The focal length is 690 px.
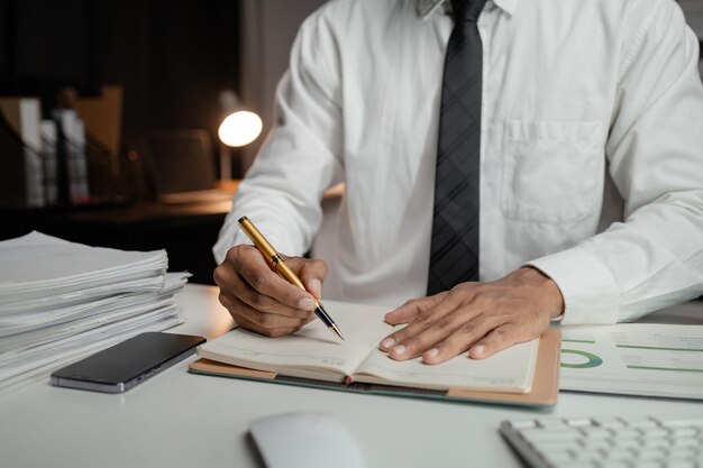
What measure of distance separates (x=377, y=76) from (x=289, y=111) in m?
0.19

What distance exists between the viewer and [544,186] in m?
1.19

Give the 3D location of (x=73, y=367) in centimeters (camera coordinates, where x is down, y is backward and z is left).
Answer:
(13, -69, 28)

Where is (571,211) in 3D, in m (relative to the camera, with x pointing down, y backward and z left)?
(-0.04, -1.19, -0.38)

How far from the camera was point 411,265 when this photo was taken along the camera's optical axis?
1308mm

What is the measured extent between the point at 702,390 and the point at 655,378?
0.04m

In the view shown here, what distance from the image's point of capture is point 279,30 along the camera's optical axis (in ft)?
10.6

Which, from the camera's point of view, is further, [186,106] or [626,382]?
[186,106]

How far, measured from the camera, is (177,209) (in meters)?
2.26

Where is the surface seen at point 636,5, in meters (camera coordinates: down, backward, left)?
(-0.38, -1.14, -0.47)

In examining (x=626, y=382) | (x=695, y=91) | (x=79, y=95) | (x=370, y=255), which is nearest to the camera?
(x=626, y=382)

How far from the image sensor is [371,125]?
1316mm

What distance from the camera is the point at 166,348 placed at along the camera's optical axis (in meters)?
0.75

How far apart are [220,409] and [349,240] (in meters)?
0.81

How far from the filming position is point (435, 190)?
118 cm

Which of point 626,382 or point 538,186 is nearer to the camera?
point 626,382

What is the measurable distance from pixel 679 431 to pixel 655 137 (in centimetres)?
72

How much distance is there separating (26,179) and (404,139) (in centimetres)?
134

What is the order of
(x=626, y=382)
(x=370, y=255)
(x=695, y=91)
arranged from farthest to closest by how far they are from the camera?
(x=370, y=255) → (x=695, y=91) → (x=626, y=382)

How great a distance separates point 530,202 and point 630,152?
0.59ft

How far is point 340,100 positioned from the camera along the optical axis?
4.50 feet

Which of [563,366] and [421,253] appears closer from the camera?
[563,366]

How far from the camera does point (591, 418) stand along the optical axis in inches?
21.3
